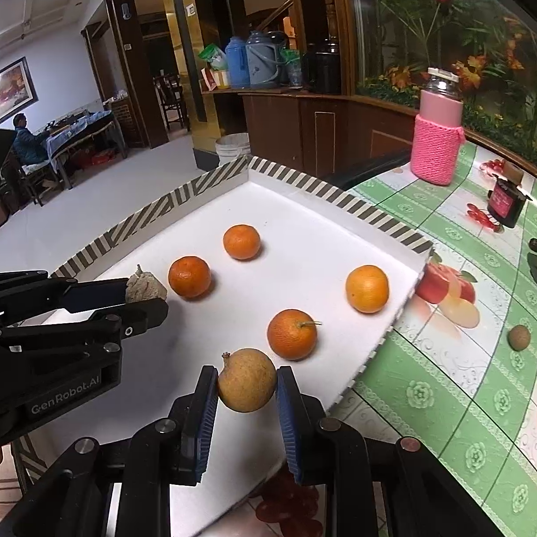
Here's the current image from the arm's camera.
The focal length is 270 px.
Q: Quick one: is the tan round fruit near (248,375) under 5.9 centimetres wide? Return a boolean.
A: True
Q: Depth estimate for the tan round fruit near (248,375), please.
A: 10.6 centimetres
